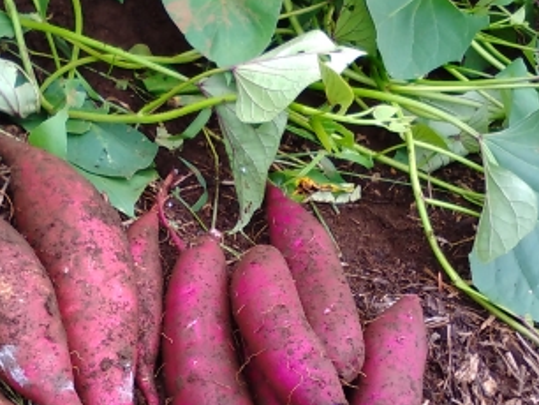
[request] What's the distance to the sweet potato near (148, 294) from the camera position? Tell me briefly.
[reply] Estimated at 71.6 cm.
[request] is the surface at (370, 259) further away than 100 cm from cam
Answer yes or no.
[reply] no
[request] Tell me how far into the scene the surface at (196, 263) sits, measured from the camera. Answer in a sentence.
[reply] The surface at (196, 263) sits about 72.6 cm away.
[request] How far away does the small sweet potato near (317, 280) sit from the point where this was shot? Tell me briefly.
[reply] About 74.2 cm.
